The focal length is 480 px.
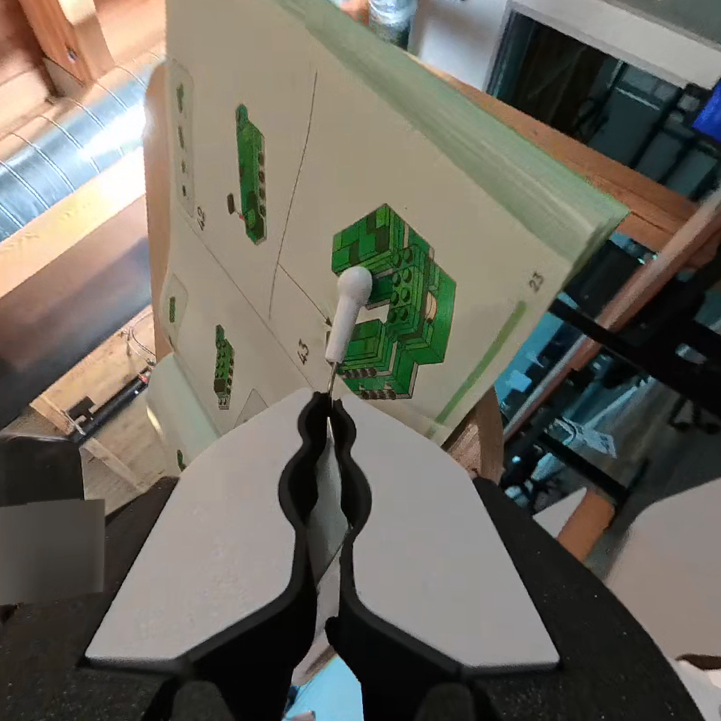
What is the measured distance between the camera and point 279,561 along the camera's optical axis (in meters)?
0.072

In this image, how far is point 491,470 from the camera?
131 millimetres

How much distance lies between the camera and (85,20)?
2.097 metres

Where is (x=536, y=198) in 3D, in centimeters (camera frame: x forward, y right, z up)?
(10.1, 3.3, 2.9)

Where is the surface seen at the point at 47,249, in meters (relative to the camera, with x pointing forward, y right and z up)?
(2.207, -1.436, 0.475)

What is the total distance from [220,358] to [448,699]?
7.62 inches

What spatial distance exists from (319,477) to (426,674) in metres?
0.093

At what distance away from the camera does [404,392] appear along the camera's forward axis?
13.6 centimetres

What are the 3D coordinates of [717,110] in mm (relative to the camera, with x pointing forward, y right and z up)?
(1434, 904, 611)

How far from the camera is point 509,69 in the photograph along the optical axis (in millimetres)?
4002

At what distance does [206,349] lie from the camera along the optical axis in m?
0.238

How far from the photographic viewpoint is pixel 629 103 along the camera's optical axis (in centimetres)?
395.3

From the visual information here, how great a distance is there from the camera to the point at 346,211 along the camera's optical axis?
14.1 cm

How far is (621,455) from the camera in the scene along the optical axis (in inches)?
138.15
